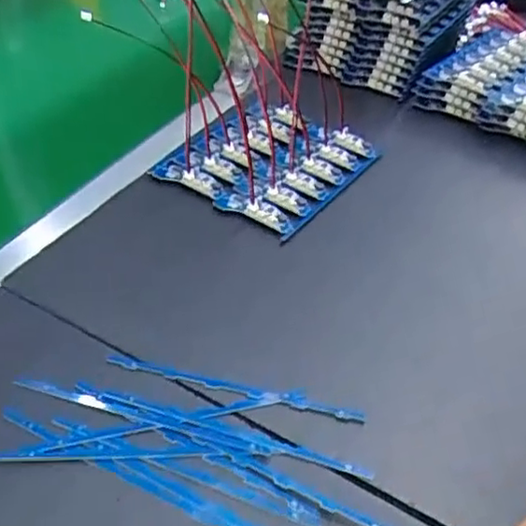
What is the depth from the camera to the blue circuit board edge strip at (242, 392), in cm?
38.5
